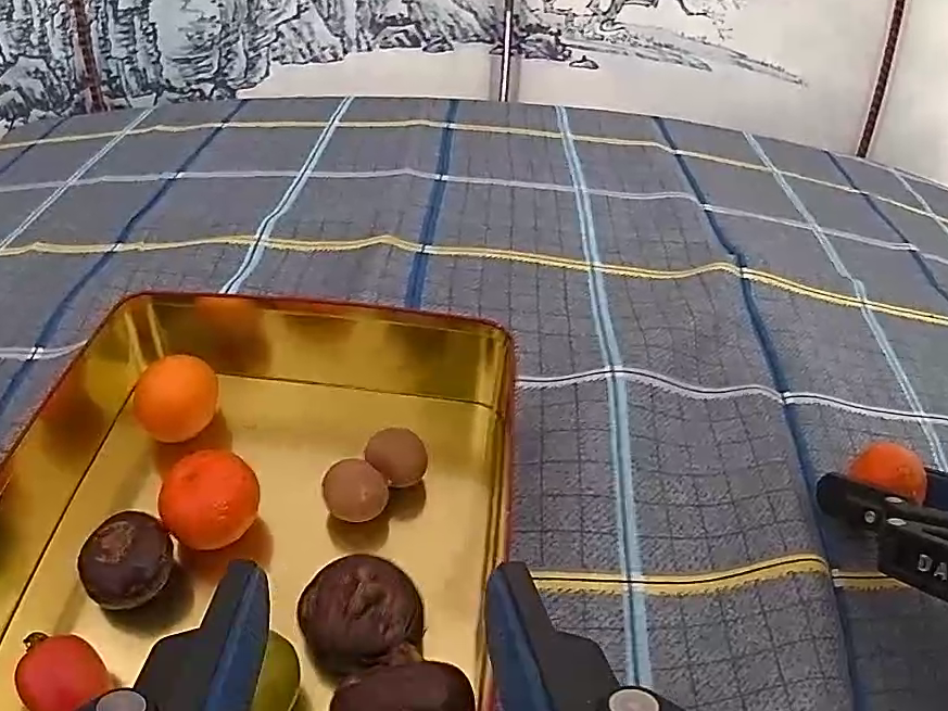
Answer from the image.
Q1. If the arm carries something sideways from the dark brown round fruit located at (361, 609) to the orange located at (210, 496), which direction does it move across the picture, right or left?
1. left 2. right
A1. 1.

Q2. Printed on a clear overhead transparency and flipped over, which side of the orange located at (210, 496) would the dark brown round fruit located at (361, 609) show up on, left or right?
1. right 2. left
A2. 2.

